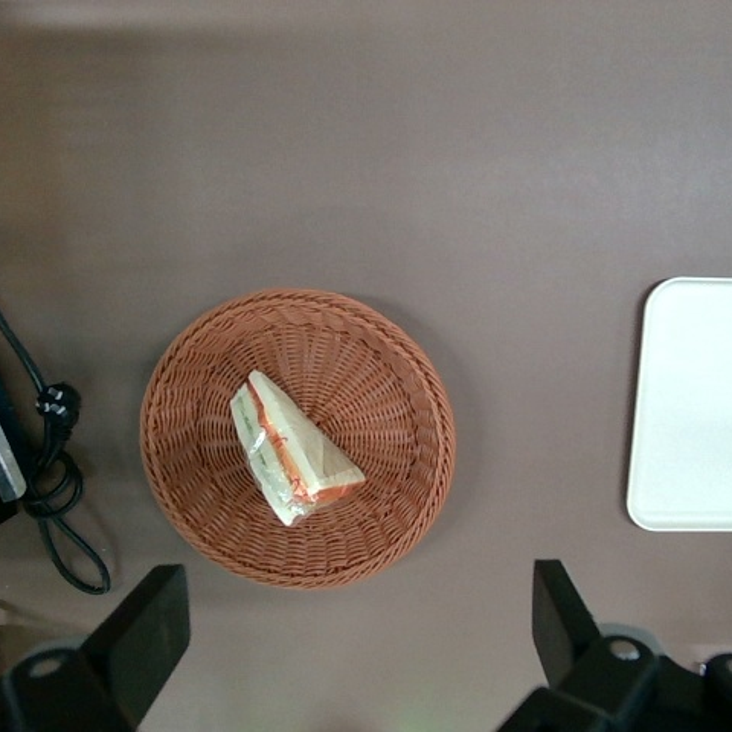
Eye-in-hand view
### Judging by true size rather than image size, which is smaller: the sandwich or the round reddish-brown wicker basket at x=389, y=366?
The sandwich

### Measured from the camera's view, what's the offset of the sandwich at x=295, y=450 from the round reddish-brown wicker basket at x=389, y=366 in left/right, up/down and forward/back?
0.075 meters left / 0.072 meters down / 0.070 meters back

